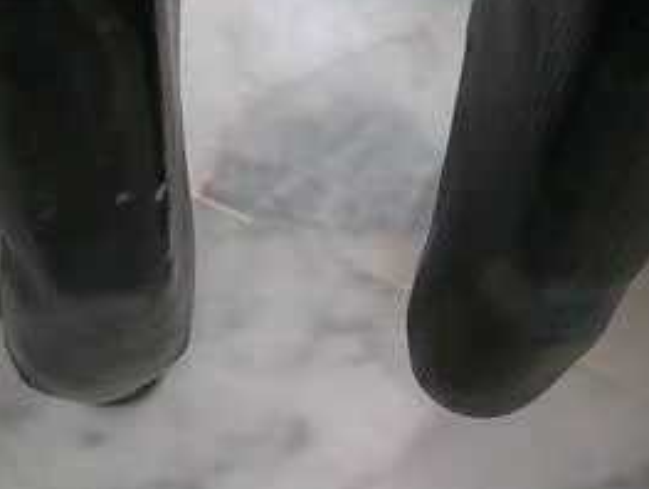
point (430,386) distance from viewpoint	10 cm.
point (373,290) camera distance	63 cm.
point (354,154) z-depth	65 cm.
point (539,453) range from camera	63 cm.
